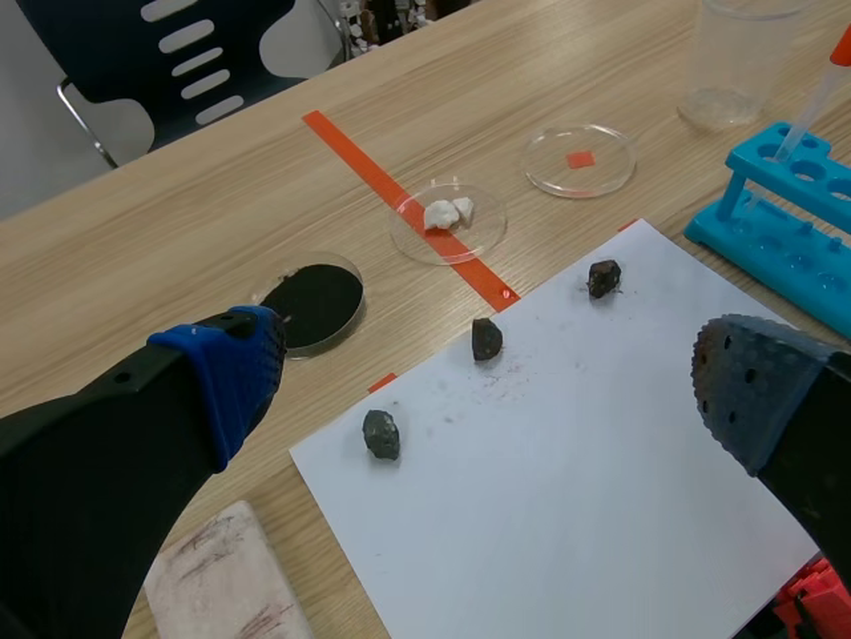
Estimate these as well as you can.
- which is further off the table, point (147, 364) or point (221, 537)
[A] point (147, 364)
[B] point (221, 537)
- [A]
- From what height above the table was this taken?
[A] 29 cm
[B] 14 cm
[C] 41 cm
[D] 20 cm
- [A]
